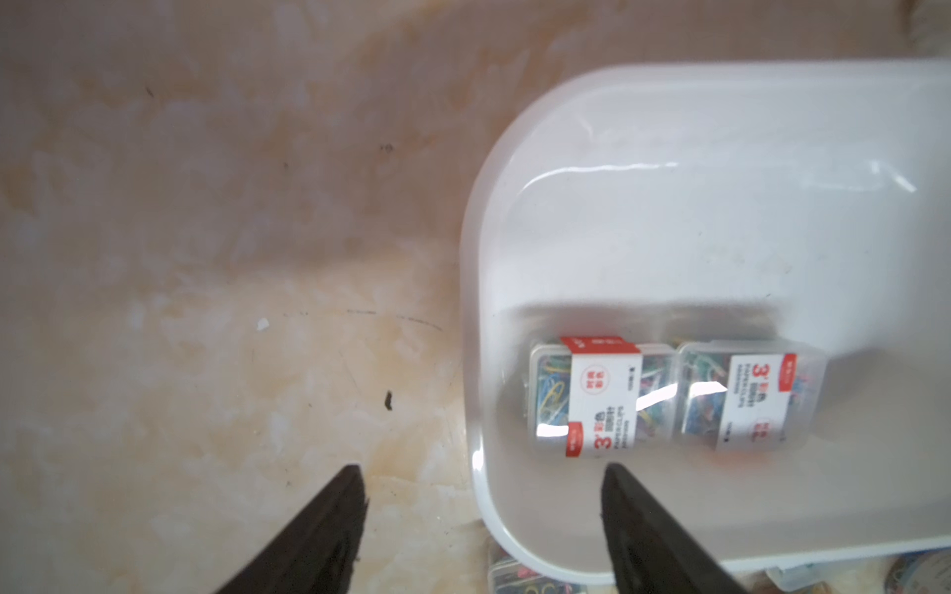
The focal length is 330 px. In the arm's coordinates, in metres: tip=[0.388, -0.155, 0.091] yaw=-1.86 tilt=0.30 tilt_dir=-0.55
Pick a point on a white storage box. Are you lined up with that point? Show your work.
White storage box: at (691, 203)
Where the gripper would land: (468, 367)
Offset right in the image ≈ 0.108 m
Offset up in the image ≈ 0.078 m
Image right, in the arm's axes = (cos(yaw), sin(yaw)) = (cos(-1.86), sin(-1.86)) = (-0.285, -0.958)
Image up, in the arm's axes = (-sin(yaw), cos(yaw)) = (0.958, -0.285)
Move = offset right × image right + offset up × image up = 0.108 × (-0.285, -0.958) + 0.078 × (0.958, -0.285) = (0.044, -0.126) m
Target = tip + move = (0.388, -0.155) + (0.044, -0.126) = (0.432, -0.281) m
Distance to move = √(0.044² + (-0.126)²) = 0.133 m
Lined up (within 0.02 m)? 0.133 ≥ 0.02, so no
